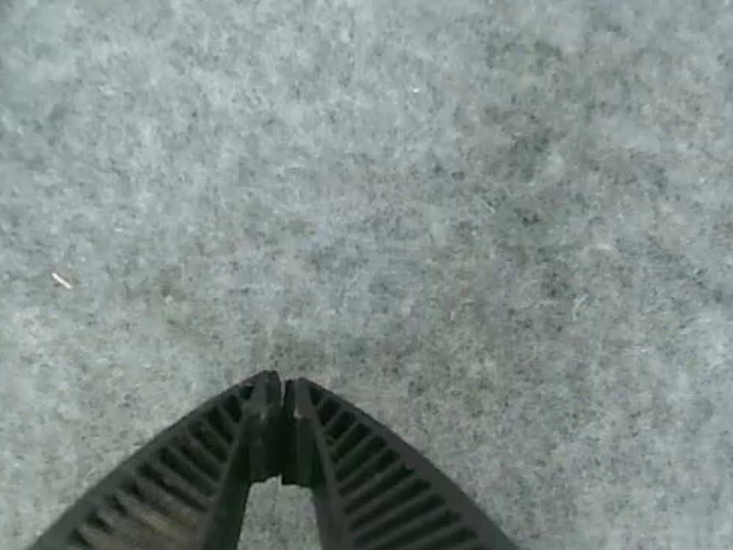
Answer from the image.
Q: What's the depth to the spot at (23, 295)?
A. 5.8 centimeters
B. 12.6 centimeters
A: B
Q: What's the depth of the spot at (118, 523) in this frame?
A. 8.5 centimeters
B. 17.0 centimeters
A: A
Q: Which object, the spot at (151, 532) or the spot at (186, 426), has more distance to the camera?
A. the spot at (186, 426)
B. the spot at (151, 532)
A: A
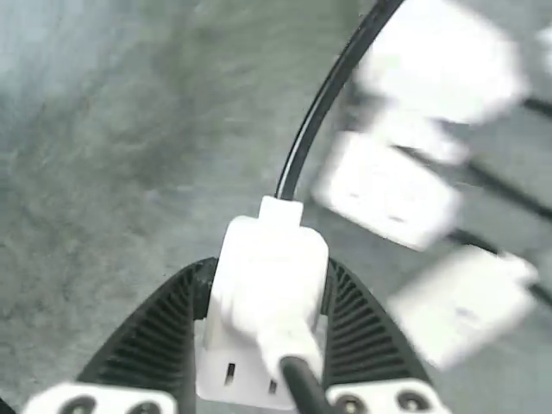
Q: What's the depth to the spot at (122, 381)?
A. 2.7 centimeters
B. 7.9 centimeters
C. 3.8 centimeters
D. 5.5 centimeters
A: B
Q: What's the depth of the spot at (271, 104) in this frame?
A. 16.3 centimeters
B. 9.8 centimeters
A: A
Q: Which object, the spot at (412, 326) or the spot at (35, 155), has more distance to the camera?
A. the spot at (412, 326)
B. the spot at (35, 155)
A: A
